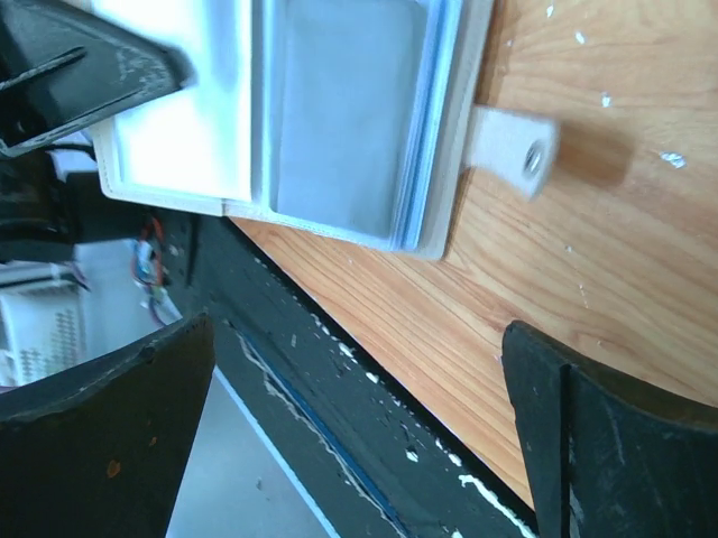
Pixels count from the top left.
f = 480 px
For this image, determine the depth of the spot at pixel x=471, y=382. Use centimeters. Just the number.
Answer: 19.8
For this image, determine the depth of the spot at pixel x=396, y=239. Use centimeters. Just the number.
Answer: 19.8
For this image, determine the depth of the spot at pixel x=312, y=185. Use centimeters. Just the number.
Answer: 19.6
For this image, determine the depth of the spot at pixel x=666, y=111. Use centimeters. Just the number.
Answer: 12.8
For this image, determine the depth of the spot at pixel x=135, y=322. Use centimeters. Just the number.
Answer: 56.7
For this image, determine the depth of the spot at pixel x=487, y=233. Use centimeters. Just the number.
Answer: 18.0
